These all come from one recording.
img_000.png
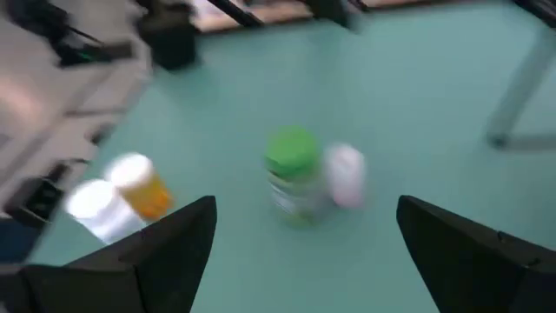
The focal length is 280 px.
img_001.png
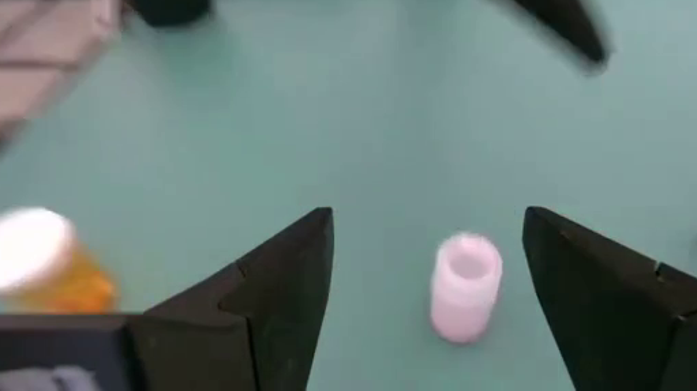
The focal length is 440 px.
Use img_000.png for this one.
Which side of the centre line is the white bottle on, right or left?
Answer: left
